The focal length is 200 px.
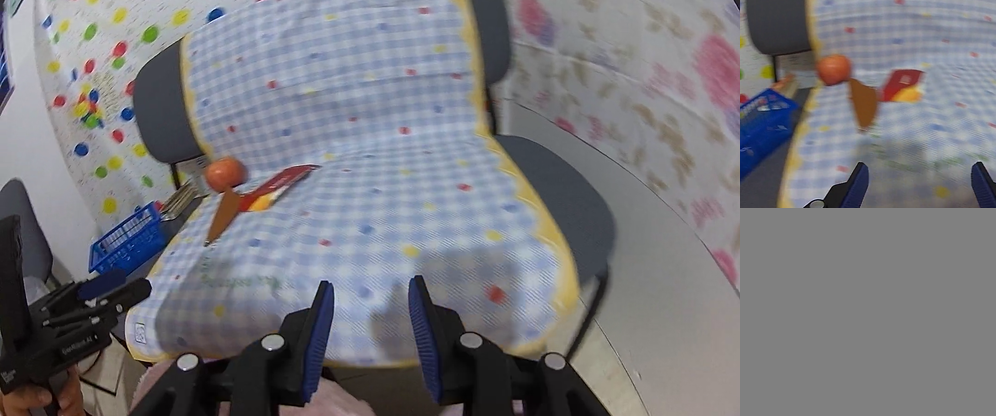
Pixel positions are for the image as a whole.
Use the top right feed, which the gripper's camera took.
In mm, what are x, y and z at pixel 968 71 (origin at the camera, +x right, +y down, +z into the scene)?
(239, -83, 429)

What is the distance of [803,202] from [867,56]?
354 mm

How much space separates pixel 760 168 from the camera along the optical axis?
0.862 ft

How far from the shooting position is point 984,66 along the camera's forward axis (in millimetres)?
458

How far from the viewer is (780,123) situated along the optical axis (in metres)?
0.286

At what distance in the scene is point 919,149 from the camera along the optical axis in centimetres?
24.1

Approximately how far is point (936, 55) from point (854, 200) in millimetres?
467

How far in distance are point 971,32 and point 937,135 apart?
35.0 centimetres

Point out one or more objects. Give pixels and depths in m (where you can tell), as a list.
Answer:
- cloth [933, 27]: 0.438 m
- basket [748, 132]
- chair [780, 5]: 0.396 m
- packet [902, 85]: 0.368 m
- wrapper [863, 104]: 0.341 m

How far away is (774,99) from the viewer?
0.330 meters

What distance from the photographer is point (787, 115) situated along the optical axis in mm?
286

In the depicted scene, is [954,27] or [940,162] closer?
[940,162]

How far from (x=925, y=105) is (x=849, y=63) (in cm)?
21.9

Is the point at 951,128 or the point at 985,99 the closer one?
the point at 951,128

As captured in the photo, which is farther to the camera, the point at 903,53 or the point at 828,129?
the point at 903,53

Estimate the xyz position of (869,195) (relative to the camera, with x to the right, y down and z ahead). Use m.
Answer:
(-0.003, 0.102, 0.208)

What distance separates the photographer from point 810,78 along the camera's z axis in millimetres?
601

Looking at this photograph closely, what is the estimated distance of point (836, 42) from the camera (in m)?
0.449
